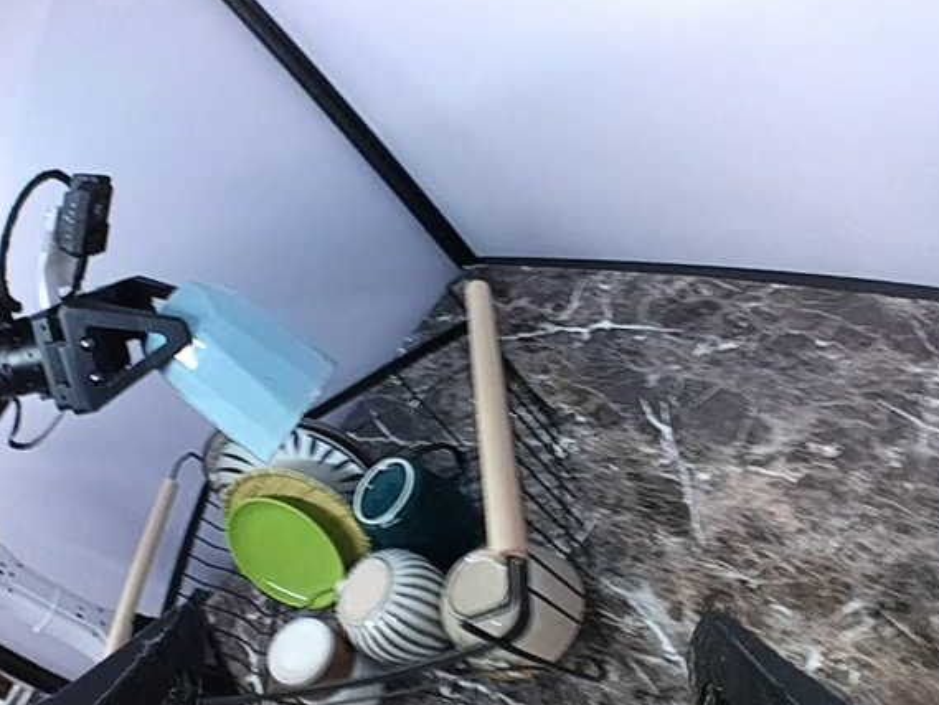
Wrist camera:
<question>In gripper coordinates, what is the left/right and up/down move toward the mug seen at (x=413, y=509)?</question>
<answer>left: 30 mm, down: 232 mm</answer>
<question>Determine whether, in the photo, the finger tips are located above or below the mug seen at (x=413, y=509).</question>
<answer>below</answer>
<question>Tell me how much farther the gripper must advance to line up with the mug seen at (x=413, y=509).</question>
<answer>313 mm</answer>
